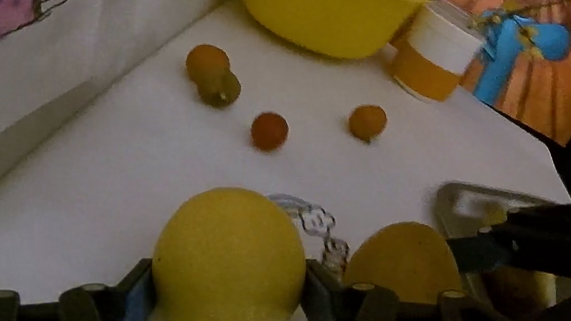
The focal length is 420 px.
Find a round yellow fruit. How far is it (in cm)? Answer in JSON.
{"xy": [229, 258], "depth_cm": 12.5}
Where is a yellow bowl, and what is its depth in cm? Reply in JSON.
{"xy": [323, 7], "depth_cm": 34.2}
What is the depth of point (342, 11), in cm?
34.0
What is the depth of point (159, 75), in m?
0.29
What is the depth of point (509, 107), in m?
0.78
